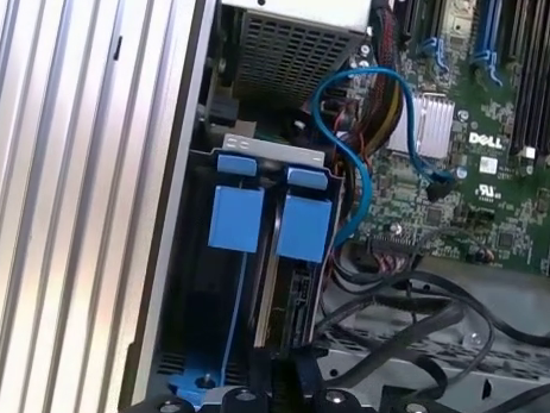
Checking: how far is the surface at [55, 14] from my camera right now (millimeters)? 336 millimeters
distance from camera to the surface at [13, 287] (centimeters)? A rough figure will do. 32 centimeters
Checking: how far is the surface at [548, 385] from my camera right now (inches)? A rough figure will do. 10 inches
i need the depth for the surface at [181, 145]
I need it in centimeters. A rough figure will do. 18 centimeters
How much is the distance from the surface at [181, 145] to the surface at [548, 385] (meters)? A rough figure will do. 0.22 meters
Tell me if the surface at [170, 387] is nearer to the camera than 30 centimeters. yes
